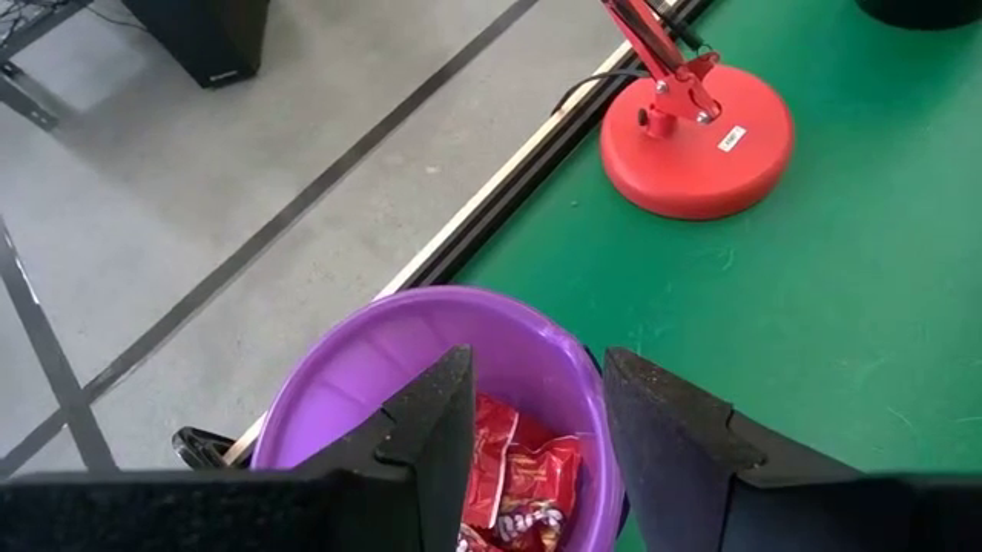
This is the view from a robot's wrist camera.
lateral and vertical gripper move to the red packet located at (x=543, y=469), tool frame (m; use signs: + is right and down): [0.02, 0.13]
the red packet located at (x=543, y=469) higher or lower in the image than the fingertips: lower
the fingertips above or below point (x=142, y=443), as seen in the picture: above
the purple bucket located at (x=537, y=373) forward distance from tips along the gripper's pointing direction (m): 0.13
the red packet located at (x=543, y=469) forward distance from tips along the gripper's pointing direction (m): 0.12
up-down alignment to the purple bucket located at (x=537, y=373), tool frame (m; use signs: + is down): 0.08
